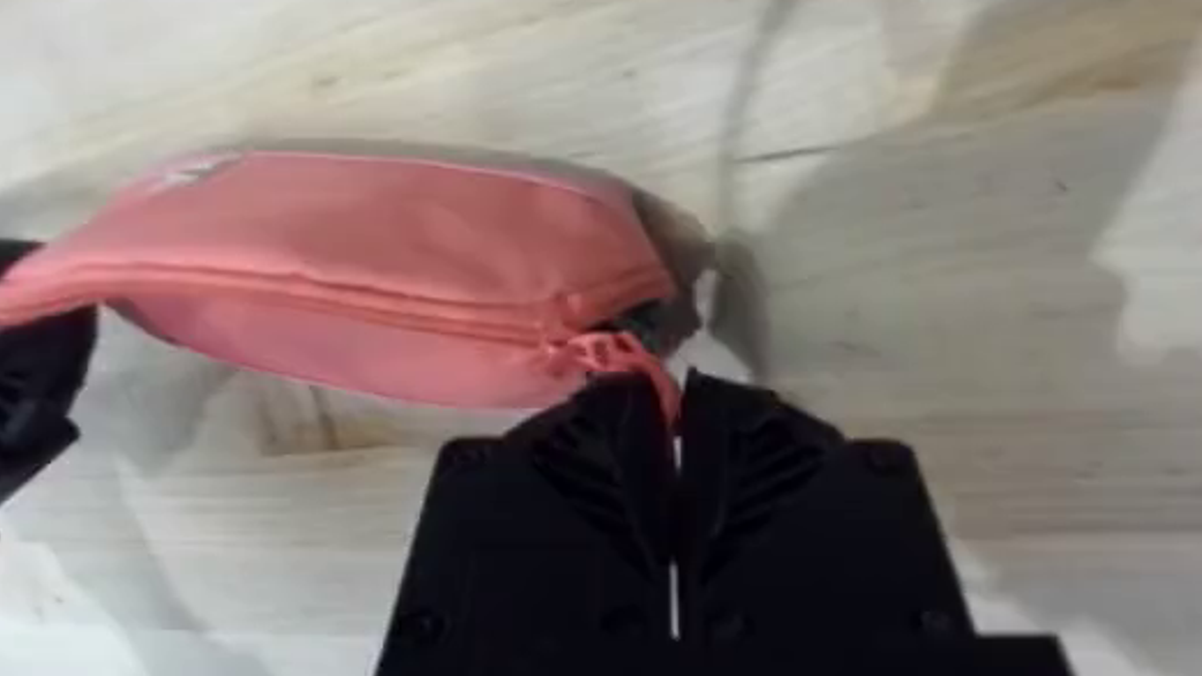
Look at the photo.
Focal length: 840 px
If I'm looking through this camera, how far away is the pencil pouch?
About 22.3 cm.
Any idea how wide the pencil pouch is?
About 7.5 cm.
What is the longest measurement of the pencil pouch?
About 18.0 cm.
